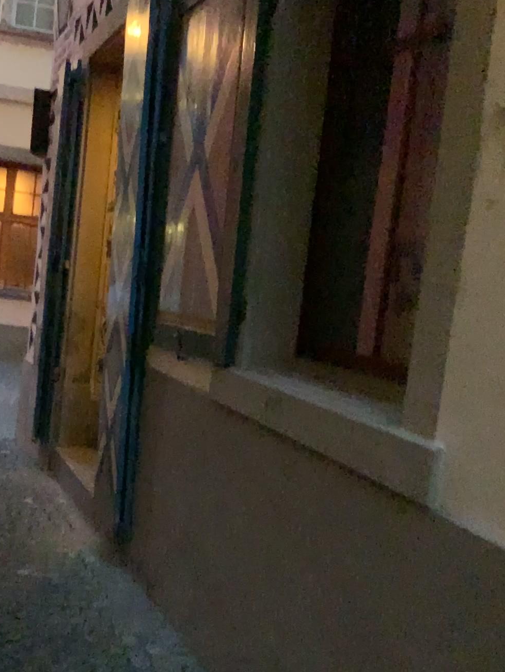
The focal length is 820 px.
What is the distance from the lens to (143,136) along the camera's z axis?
148 inches

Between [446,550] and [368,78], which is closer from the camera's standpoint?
[446,550]

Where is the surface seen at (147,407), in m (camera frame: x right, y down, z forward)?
(-0.47, 0.32, 3.68)

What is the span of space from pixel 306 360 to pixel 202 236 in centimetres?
67

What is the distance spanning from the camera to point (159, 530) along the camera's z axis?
346 cm

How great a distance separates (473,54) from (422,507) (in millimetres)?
1019

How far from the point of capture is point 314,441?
2350 mm

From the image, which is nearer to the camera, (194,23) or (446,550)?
(446,550)

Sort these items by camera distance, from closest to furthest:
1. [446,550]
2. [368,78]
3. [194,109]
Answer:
[446,550] → [368,78] → [194,109]

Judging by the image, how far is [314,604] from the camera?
7.43 feet

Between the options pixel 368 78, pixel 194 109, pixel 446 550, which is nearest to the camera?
pixel 446 550

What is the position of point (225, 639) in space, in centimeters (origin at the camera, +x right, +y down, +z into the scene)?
(-9, 104, 278)

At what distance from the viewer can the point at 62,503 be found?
4836 millimetres

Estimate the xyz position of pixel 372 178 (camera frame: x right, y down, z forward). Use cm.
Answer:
(39, -51, 271)

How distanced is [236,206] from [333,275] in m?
0.43

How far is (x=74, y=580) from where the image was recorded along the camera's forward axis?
3567 mm

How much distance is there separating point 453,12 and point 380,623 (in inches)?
56.8

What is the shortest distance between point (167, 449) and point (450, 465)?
5.91 ft

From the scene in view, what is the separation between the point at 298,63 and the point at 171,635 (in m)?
2.14

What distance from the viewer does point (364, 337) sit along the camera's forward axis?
267 centimetres

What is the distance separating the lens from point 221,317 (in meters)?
2.95

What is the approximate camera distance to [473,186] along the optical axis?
1.84 meters

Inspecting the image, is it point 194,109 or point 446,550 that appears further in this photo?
point 194,109
